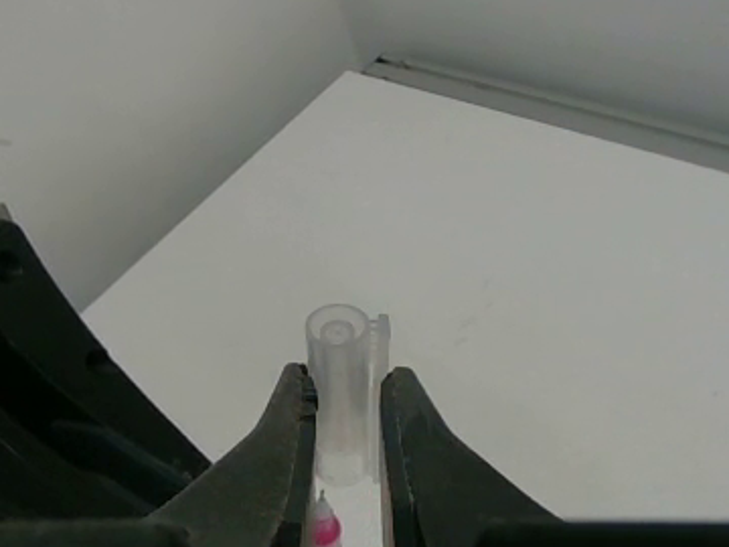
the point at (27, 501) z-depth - 16.8 centimetres.
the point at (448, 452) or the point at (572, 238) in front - The point at (448, 452).
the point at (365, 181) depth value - 75.8 centimetres.
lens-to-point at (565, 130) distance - 71.1 centimetres.
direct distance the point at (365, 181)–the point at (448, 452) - 66.7 centimetres.
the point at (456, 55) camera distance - 87.7 centimetres.
